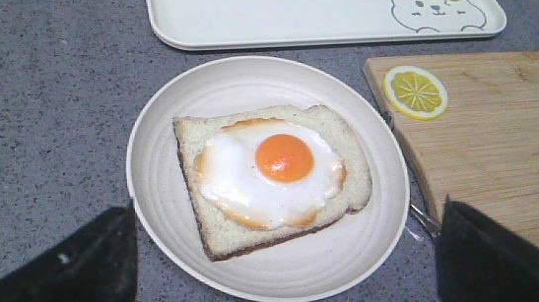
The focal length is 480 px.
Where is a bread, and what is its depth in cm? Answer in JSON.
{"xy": [227, 238], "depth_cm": 30.7}
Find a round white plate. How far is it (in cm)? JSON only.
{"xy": [314, 267], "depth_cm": 32.3}
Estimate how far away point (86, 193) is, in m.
0.323
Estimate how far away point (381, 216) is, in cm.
34.9
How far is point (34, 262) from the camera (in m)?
0.079
